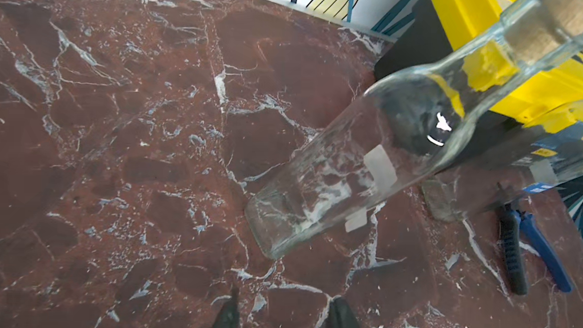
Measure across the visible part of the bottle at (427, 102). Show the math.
True size ≈ 4.8 cm
Edge pixels: (401, 70), (463, 146)
Size in pixels = √((463 - 401)² + (146 - 70)²) = 98 px
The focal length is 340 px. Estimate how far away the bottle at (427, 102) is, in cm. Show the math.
Distance = focal length × true size / size in pixels = 340 × 4.8 / 98 = 16.7 cm
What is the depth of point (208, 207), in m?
0.302
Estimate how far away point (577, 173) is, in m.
0.328
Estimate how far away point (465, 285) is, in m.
0.407
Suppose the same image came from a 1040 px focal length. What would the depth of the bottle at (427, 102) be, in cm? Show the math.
Distance = focal length × true size / size in pixels = 1040 × 4.8 / 98 = 50.9 cm
